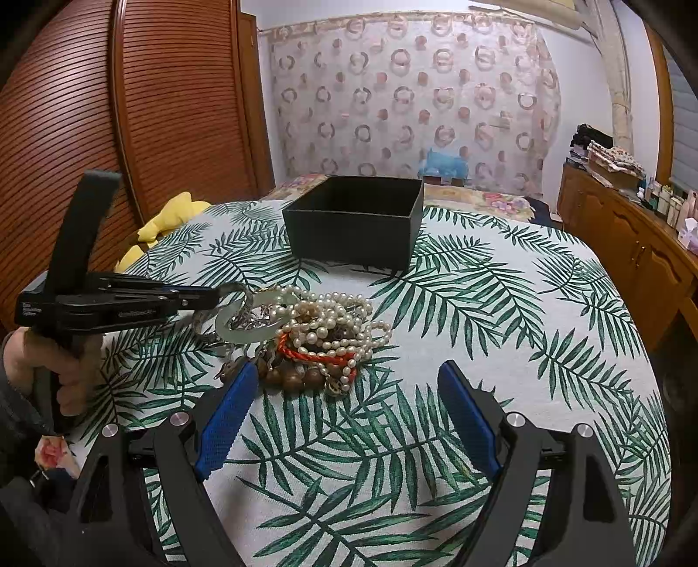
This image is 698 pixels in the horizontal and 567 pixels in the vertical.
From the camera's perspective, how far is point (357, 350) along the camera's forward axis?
166 mm

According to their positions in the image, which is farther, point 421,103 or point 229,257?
point 421,103

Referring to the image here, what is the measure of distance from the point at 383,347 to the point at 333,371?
45 millimetres

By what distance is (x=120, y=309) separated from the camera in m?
0.119

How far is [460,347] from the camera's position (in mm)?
178

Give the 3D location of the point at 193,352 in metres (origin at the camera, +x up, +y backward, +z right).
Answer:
(-0.048, -0.194, -0.128)

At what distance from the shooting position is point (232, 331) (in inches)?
7.34

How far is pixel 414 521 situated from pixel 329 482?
0.164ft

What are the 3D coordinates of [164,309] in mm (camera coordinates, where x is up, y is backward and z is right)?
(-10, -151, -123)

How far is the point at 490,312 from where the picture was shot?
20.2cm

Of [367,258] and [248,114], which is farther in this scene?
[248,114]

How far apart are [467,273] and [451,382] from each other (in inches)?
6.89

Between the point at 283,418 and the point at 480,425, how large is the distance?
0.387ft

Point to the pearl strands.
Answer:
[332,319]

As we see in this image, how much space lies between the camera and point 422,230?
0.321 metres

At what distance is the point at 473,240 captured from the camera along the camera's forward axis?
0.294m

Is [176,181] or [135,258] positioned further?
[176,181]

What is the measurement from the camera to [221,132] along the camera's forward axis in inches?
40.57
